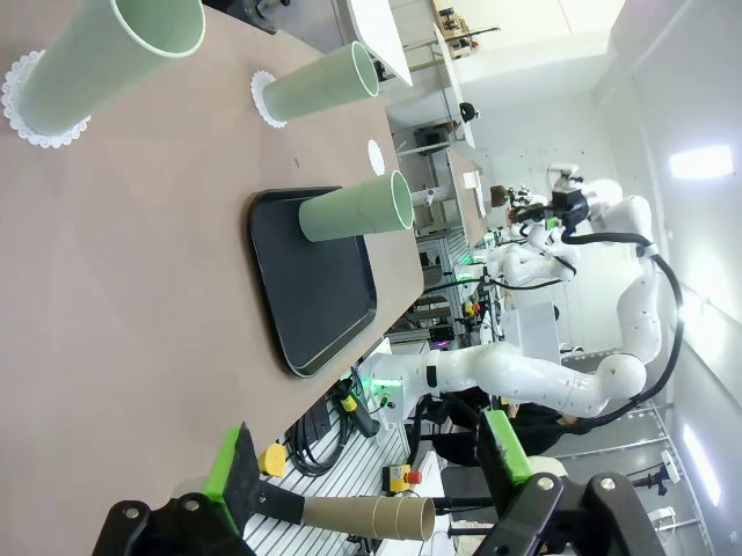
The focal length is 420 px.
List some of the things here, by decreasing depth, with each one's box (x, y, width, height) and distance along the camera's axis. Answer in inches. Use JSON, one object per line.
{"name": "white paper doily", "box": [368, 139, 17, 37], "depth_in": 39.3}
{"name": "brown paper cup", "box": [303, 497, 76, 40], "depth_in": 26.9}
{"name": "brown paper cup", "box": [373, 497, 28, 43], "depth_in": 25.8}
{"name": "black tray", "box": [247, 188, 130, 190], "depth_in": 25.4}
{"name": "brown paper cup", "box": [398, 496, 38, 45], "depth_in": 25.4}
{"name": "white paper doily", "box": [250, 71, 36, 58], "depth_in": 22.8}
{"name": "light green cup", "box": [299, 170, 115, 72], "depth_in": 22.0}
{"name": "light green cup", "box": [263, 42, 116, 80], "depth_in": 20.3}
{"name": "light green cup", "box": [19, 0, 186, 136], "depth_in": 7.3}

